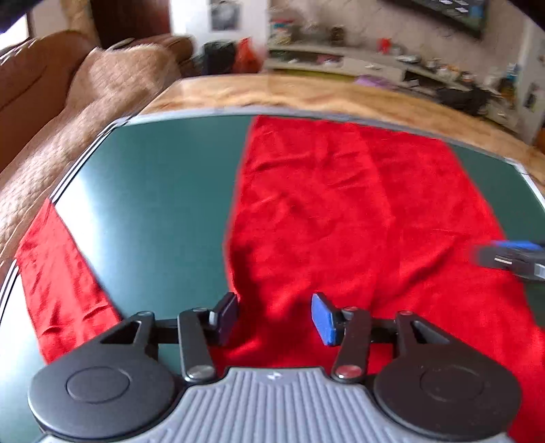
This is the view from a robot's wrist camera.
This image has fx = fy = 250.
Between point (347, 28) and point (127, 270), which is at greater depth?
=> point (347, 28)
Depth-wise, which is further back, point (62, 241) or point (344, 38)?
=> point (344, 38)
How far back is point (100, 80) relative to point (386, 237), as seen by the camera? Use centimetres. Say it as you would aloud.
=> fifty-two centimetres
